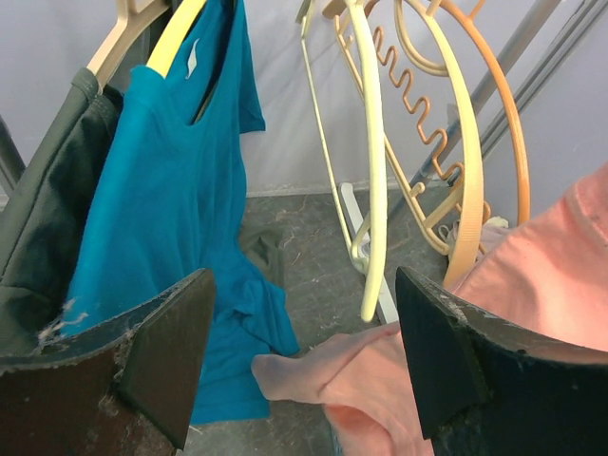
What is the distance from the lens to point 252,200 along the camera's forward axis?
76.2 cm

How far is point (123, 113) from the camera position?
0.189 m

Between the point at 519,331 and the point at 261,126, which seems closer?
the point at 519,331

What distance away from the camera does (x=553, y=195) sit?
791 millimetres

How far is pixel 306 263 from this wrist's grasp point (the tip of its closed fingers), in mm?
556

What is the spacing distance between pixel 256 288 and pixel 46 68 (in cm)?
41.8

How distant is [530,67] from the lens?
76.4 cm

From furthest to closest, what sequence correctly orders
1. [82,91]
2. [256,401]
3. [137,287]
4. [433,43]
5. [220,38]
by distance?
[433,43]
[256,401]
[220,38]
[137,287]
[82,91]

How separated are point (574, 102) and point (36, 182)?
885mm

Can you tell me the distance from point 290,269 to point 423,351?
57.7 centimetres

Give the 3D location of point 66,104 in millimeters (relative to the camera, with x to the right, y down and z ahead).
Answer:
(-130, -65, 195)

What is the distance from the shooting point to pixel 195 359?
12.1 cm

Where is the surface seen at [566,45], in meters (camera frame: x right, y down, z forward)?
(0.499, -0.354, 0.711)

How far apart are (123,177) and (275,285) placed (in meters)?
0.488

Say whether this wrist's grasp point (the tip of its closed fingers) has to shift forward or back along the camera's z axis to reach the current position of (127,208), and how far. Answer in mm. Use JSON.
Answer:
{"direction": "forward", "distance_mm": 45}

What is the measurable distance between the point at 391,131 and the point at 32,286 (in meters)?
0.706

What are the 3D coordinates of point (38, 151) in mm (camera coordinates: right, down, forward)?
(-134, -37, 181)

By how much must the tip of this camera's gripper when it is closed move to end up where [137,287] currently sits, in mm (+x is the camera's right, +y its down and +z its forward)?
(-103, 17, 75)

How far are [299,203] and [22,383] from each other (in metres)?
0.746

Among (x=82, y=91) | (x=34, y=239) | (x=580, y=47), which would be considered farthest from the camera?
(x=580, y=47)

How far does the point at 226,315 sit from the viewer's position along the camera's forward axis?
56.5 centimetres

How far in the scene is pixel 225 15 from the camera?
1.140 feet

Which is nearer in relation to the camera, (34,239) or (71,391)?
(71,391)

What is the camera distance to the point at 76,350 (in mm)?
74

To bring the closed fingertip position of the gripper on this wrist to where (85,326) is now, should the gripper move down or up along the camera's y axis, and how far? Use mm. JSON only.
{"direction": "down", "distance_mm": 29}

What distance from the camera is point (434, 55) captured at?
645mm
